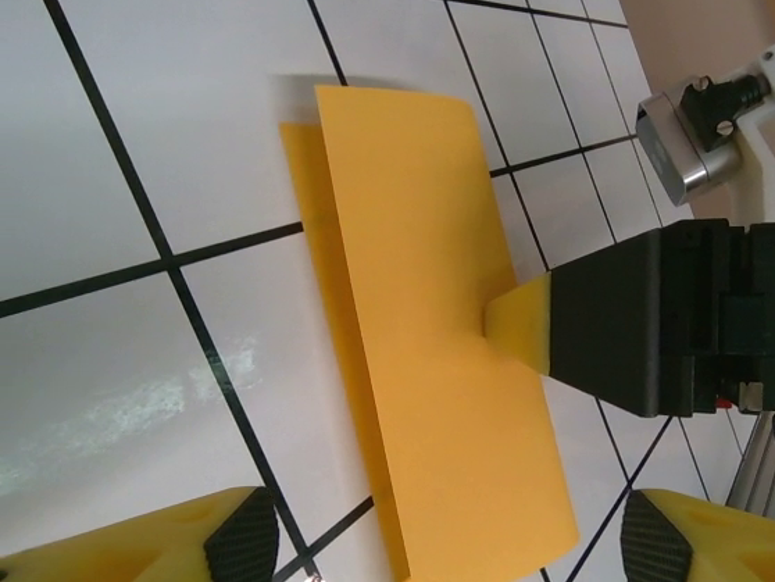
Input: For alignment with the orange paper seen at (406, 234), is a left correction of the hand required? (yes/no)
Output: Yes.
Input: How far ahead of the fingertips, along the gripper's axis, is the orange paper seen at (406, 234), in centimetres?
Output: 13 cm.
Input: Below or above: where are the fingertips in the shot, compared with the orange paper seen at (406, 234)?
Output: Below.
